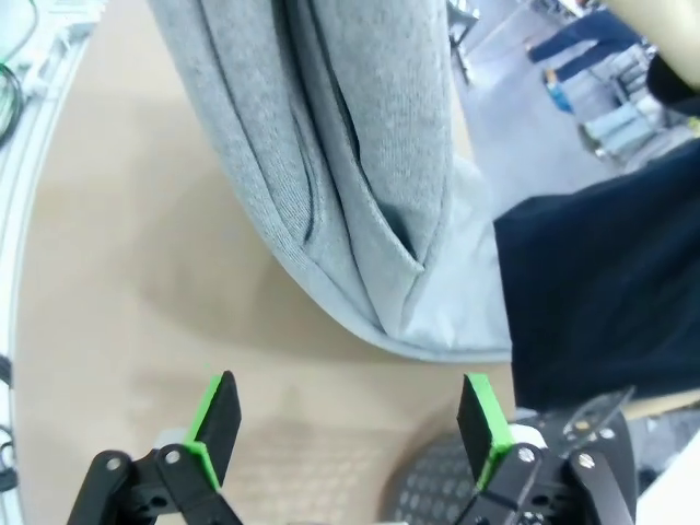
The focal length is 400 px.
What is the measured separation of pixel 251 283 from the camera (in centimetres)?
38.4

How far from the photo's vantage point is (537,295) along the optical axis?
1.641 feet

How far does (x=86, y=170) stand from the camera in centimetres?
33.4

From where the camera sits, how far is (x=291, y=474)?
34.6 centimetres

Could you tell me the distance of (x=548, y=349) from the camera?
0.48 metres

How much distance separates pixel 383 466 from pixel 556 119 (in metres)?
2.98

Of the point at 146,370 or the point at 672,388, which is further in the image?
the point at 672,388

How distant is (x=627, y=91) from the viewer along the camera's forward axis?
3135 mm

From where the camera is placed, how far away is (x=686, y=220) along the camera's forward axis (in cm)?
33.5

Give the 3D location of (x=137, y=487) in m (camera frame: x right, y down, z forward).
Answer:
(-0.053, 0.053, 0.078)

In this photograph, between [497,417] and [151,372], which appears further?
[151,372]

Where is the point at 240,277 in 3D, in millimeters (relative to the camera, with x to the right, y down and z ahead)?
(-109, 4, 381)

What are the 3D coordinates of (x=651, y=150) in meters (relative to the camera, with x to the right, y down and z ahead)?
(2.526, -1.031, 2.526)

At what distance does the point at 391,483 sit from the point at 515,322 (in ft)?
0.93

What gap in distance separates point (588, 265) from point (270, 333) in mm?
391

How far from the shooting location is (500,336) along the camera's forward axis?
1.666ft

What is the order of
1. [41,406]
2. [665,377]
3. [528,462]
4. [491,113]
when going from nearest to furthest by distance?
[528,462], [41,406], [665,377], [491,113]

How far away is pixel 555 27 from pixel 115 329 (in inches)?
189.26

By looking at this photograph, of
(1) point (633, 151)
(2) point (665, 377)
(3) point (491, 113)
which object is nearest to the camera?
(2) point (665, 377)

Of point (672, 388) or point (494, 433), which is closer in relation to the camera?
point (494, 433)

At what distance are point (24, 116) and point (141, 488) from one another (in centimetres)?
64.6

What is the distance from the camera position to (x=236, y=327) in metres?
0.37

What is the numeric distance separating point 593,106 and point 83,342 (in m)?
4.14
